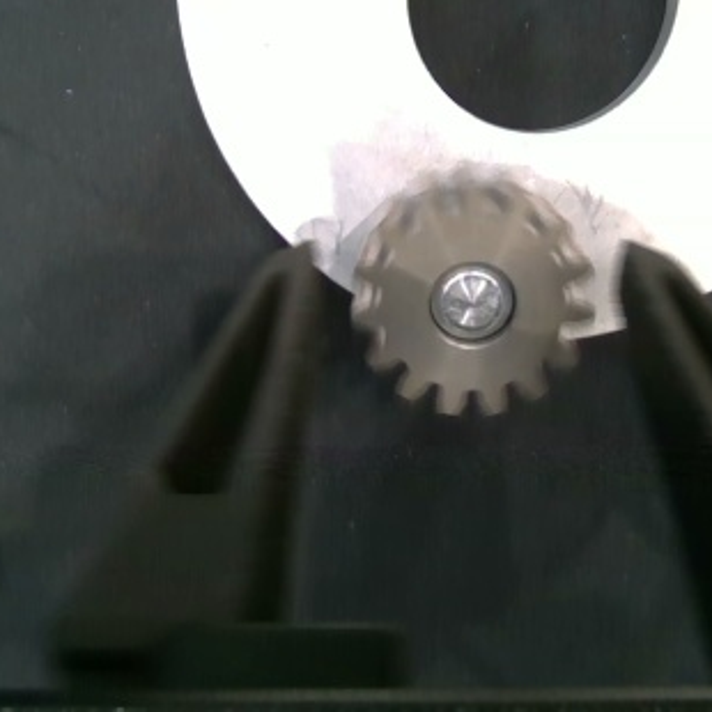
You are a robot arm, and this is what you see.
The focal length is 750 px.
is the gear over 2 cm wide -> yes
From the camera, how far is the gear, in cm? -> 12.0
